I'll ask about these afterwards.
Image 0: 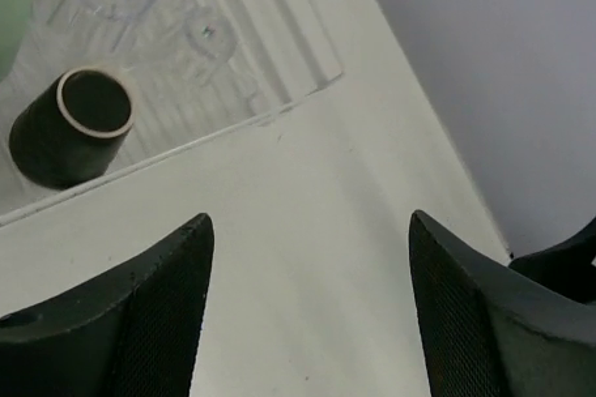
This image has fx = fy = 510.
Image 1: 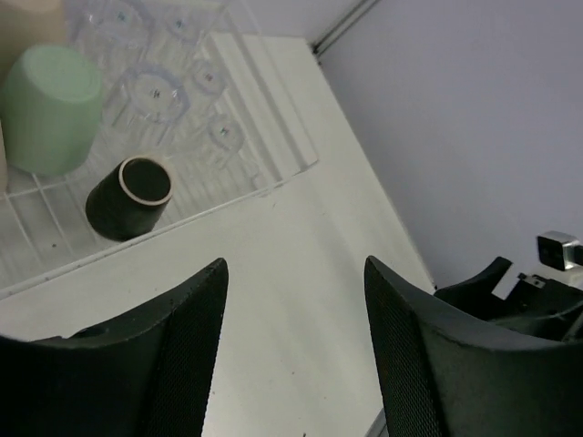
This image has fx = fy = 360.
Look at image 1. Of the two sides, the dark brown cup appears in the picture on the left.
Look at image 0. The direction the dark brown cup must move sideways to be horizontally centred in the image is right.
